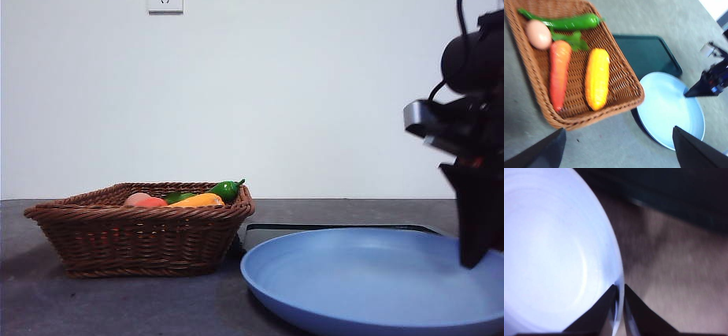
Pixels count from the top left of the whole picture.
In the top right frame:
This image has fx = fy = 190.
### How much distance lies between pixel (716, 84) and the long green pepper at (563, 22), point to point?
The estimated distance from the long green pepper at (563, 22) to pixel (716, 84) is 14.7 inches.

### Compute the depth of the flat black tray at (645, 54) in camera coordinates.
The depth of the flat black tray at (645, 54) is 21.5 inches.

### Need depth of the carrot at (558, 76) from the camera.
Along the camera's viewing axis, the carrot at (558, 76) is 13.1 inches out.

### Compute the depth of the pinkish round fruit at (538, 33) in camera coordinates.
Judging by eye, the pinkish round fruit at (538, 33) is 13.8 inches from the camera.

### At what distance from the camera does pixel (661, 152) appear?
Pixel (661, 152) lies at roughly 15.5 inches from the camera.

